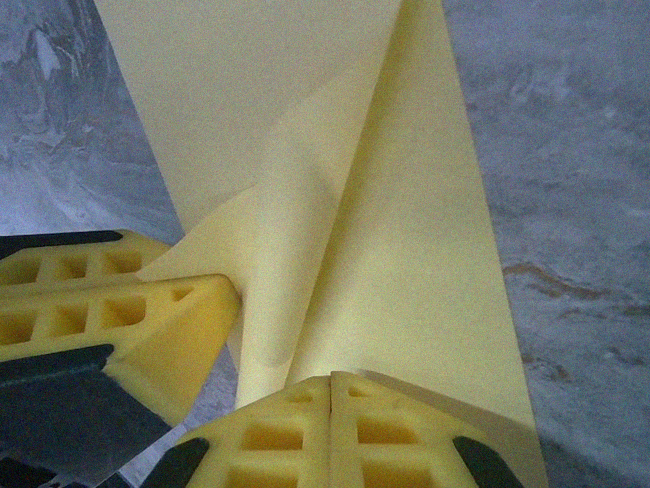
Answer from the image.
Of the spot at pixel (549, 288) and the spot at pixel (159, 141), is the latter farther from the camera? Yes.
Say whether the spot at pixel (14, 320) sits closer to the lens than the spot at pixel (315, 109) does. No.
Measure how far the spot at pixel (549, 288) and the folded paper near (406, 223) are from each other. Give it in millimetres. roughly 27 mm
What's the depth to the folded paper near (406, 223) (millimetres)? Its depth is about 76 mm.
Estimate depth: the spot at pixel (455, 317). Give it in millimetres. The spot at pixel (455, 317) sits about 76 mm away.
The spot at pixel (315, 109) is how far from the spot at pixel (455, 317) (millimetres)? My estimate is 48 mm.
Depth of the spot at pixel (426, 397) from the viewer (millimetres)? I'd estimate 87 mm.
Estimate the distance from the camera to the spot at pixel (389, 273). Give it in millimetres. Close to 83 mm.
